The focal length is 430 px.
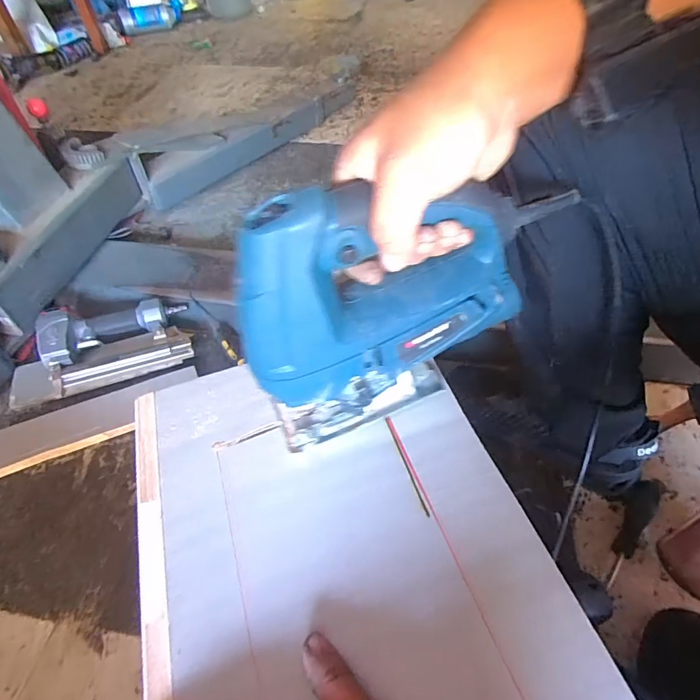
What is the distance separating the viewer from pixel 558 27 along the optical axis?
0.220m

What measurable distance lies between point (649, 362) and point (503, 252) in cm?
52.6

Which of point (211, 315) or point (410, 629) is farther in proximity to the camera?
point (211, 315)

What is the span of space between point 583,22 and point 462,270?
0.475 feet

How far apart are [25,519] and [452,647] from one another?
566mm

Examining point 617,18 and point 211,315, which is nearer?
point 617,18

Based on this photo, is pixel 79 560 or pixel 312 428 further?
pixel 79 560

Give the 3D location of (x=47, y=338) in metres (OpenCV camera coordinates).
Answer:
(-0.461, -0.018, 0.660)

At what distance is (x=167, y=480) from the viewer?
1.180ft

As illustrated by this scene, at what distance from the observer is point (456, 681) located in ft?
0.879

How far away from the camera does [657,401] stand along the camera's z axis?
681 mm

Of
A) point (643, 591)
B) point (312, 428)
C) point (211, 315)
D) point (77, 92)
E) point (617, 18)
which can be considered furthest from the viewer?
point (77, 92)

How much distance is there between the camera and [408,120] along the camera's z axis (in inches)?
8.69

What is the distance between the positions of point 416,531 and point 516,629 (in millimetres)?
85

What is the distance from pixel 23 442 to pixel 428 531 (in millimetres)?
591

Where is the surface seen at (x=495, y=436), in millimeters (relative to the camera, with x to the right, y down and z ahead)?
(209, 124, 624)

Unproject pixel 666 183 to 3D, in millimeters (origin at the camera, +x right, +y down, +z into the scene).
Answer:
(261, -137, 357)

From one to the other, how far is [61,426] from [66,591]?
0.723 ft

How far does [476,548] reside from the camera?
306mm

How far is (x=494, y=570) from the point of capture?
11.77 inches

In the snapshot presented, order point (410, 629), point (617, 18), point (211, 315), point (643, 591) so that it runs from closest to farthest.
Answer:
point (617, 18) → point (410, 629) → point (643, 591) → point (211, 315)

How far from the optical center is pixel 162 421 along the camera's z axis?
39.3 cm

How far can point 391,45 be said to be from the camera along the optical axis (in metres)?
1.681
